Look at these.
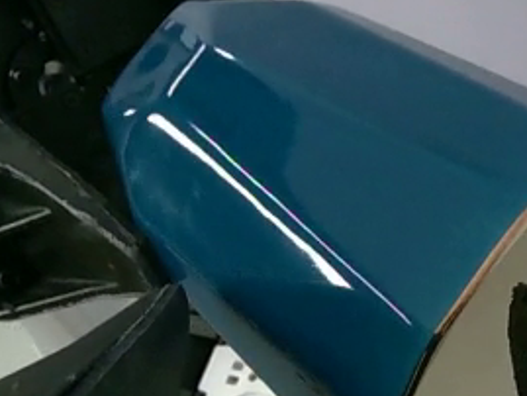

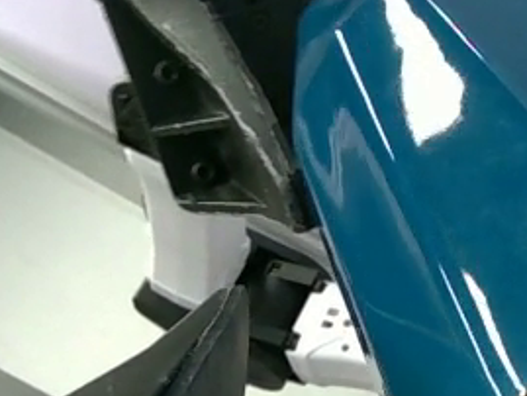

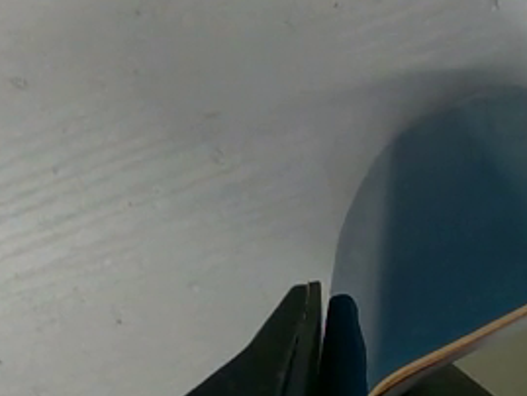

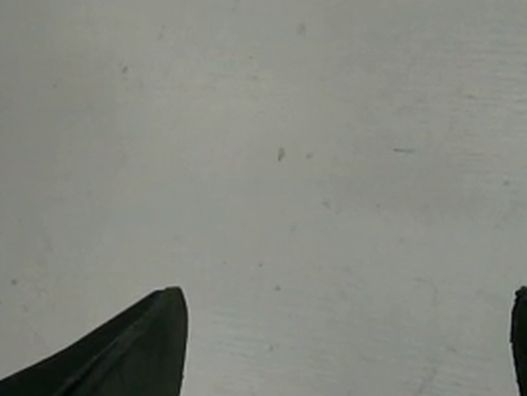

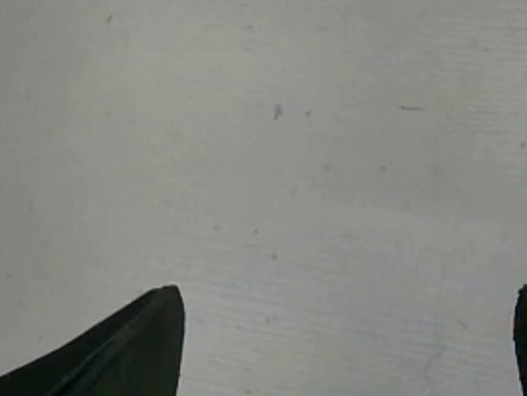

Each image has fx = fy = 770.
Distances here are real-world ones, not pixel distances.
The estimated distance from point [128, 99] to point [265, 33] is 7.7 cm.
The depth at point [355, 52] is 34.7 cm.
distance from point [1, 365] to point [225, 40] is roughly 20.7 cm
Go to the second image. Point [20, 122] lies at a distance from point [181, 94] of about 306.8 cm.
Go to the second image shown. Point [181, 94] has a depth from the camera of 21.5 cm.
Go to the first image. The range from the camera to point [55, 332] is 49.2 cm.
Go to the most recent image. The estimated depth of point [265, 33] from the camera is 36.2 cm.
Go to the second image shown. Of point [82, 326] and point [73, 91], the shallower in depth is point [73, 91].
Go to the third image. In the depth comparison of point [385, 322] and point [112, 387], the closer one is point [385, 322].
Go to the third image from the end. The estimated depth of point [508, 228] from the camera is 10.3 cm.
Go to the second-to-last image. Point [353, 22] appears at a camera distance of 38.2 cm.
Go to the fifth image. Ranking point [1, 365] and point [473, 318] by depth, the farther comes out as point [1, 365].
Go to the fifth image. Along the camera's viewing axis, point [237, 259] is 37.0 cm out.
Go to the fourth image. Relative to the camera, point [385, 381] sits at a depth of 37.2 cm.
